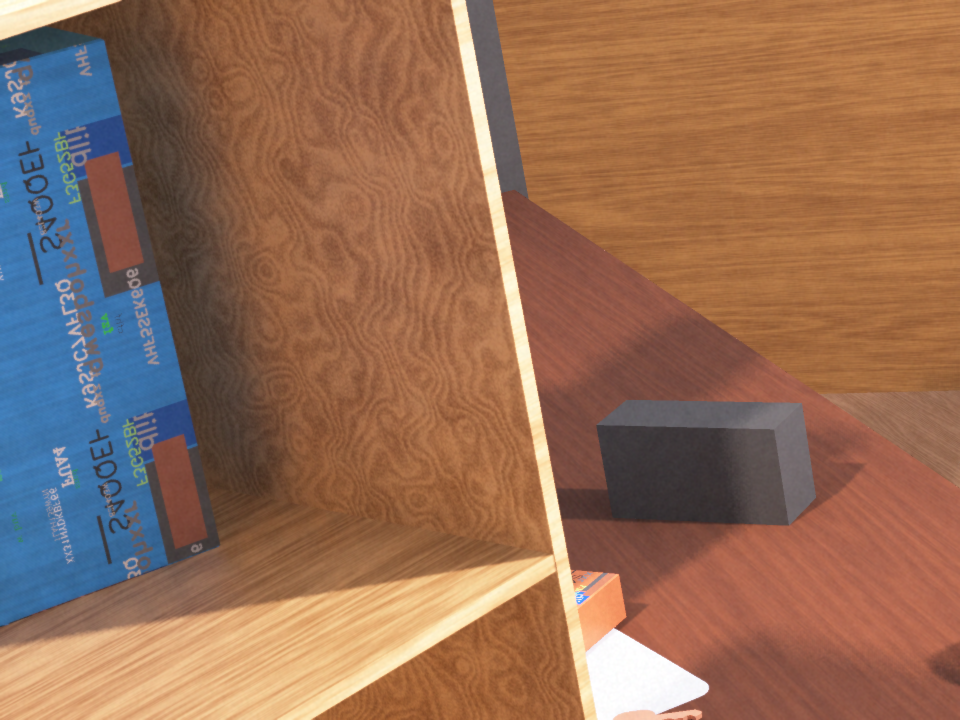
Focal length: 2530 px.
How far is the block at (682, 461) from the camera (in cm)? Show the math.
True size ≈ 12.6 cm
Edges: (602, 460), (810, 464)
Size in the image = √((810 − 602)² + (464 − 460)²) = 208 px
Distance = focal length × true size / size in the image = 2530 × 12.6 / 208 = 153.3 cm
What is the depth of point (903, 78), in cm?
418.6
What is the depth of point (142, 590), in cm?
92.0
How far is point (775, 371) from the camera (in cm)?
175.3
